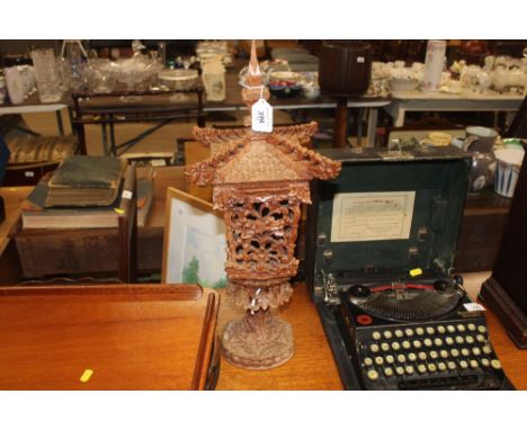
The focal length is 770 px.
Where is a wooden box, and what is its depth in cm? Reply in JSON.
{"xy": [82, 250], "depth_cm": 166.5}
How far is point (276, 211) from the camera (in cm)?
127.3
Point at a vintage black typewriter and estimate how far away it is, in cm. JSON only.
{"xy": [398, 274], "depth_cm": 157.4}
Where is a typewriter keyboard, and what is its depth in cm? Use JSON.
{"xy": [429, 356], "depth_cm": 140.6}
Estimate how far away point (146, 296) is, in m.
1.324
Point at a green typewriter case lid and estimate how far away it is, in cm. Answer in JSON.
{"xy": [386, 214], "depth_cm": 156.1}
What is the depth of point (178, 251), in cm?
165.8
